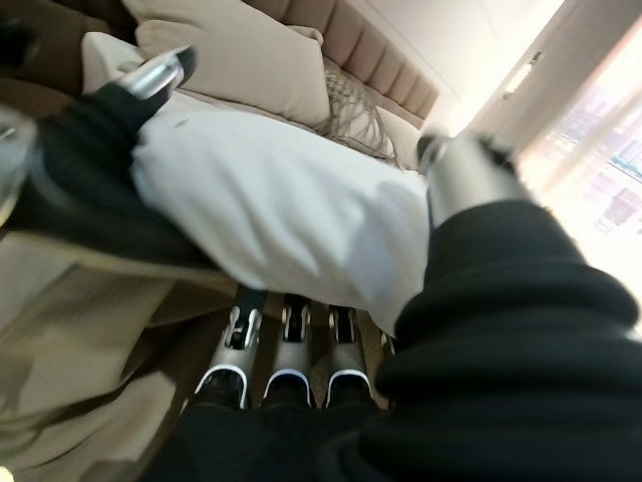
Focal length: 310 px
| pixel 580,231 distance from lens | 2388 mm. |
| pixel 102,76 z-depth | 706 mm. |
| pixel 28,74 observed depth | 725 mm. |
